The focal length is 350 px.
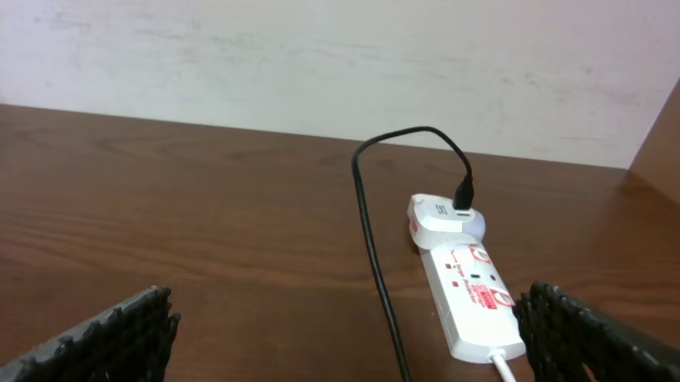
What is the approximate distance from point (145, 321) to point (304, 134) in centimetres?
55.9

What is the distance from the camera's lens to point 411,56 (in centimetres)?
55.9

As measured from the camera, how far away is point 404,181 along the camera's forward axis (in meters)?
0.508

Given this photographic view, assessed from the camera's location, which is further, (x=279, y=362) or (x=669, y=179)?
(x=669, y=179)

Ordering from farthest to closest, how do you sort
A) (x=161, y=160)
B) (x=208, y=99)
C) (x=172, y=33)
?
(x=208, y=99), (x=172, y=33), (x=161, y=160)

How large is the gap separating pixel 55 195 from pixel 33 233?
7.2 cm

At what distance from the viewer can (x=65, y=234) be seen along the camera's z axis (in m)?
0.345

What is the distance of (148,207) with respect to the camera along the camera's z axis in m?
0.396

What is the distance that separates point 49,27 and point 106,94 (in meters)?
0.112

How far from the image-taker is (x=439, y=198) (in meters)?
0.370

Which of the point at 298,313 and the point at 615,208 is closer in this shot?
the point at 298,313

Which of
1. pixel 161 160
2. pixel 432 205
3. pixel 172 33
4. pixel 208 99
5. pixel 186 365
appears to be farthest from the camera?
pixel 208 99

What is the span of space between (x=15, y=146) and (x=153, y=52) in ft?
0.755

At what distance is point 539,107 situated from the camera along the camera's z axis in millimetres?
604

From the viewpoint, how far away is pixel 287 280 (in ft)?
1.064

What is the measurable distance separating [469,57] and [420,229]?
34.9 centimetres

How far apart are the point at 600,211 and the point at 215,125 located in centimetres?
62.1

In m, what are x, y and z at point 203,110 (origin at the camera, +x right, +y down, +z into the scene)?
(-0.232, -0.137, 0.597)

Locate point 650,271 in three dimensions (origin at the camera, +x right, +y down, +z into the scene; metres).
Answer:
(0.356, 0.093, 0.404)

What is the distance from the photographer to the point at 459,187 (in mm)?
354

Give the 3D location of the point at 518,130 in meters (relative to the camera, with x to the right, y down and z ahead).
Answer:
(0.315, -0.108, 0.625)

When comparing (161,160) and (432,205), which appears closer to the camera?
(432,205)

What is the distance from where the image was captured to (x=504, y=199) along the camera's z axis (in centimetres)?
50.4
